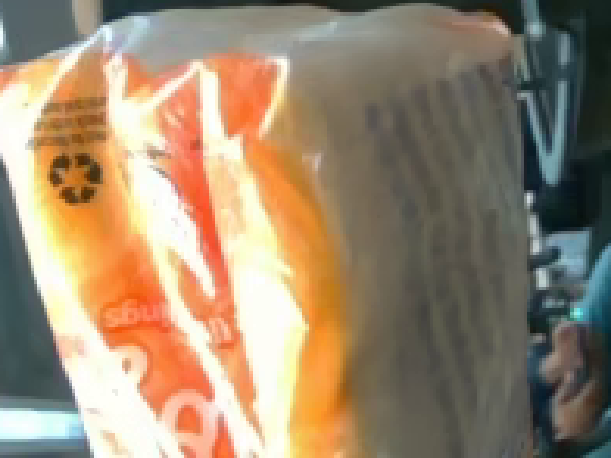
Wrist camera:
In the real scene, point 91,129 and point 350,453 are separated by 0.04 metres, point to point.
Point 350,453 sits 0.08 metres from the camera.
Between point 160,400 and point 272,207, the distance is 0.03 metres.
